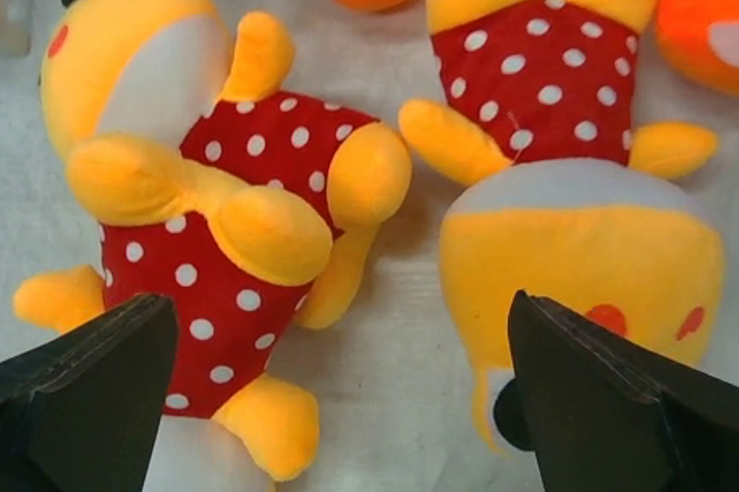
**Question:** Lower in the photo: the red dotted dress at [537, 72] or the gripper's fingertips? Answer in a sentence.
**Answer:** The gripper's fingertips are lower in the photo.

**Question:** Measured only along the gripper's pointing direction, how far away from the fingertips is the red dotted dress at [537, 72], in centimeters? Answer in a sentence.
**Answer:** The forward distance from the fingertips along the approach axis to the red dotted dress at [537, 72] is 12.2 cm.

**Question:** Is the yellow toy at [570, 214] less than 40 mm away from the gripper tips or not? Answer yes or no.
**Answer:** no

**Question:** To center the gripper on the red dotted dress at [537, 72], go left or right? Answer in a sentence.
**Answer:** Compared with the jaws, the red dotted dress at [537, 72] is off to the right.

